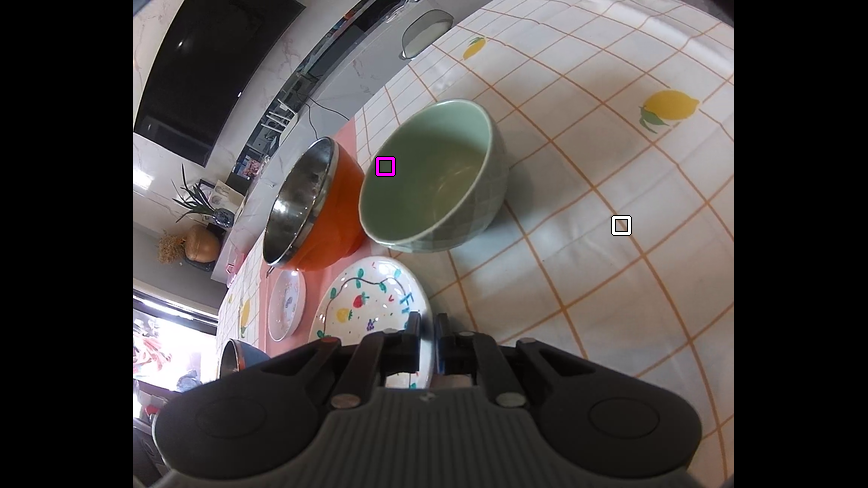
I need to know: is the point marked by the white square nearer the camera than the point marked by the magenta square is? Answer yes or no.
Yes

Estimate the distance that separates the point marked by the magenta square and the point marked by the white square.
Approximately 150mm

